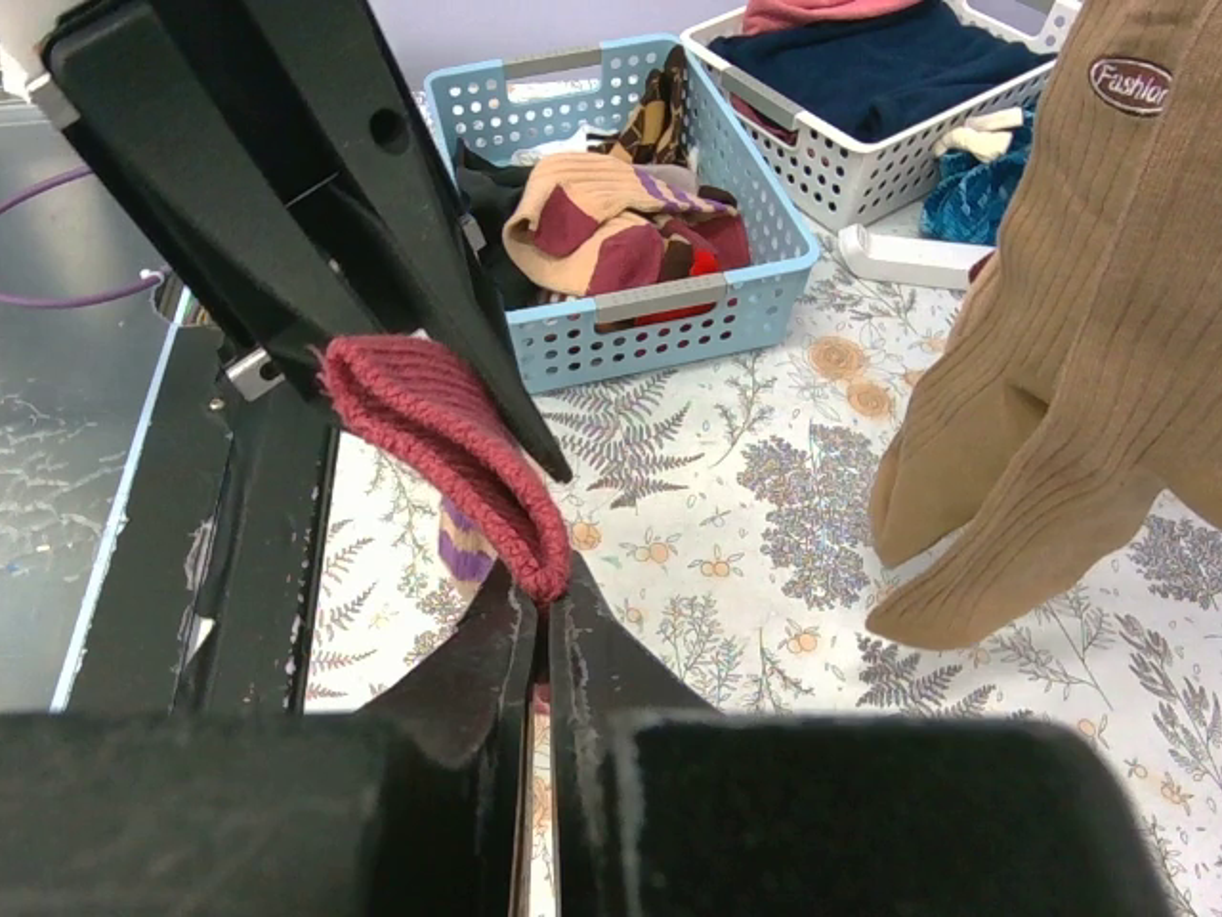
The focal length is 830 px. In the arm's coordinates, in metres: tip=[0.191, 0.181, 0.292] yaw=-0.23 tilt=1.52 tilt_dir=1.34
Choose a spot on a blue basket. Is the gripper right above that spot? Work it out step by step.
Blue basket: pixel (573, 354)
Spot straight below the gripper: (545, 569)
Offset right in the picture ≈ 0.004 m
Offset up in the picture ≈ 0.298 m
Picture right, in the arm's axes = (cos(yaw), sin(yaw)) = (cos(-0.23), sin(-0.23)) = (0.974, -0.228)
Picture up, in the arm's axes = (-sin(yaw), cos(yaw)) = (0.228, 0.974)
Move = offset right · picture right + offset up · picture up = 0.004 · (0.974, -0.228) + 0.298 · (0.228, 0.974) = (0.072, 0.289) m
New position = tip + move = (0.191, 0.181) + (0.072, 0.289) = (0.263, 0.470) m
Distance to move = √(0.072² + 0.289²) = 0.298 m
Lined up (within 0.02 m)? 0.298 ≥ 0.02, so no
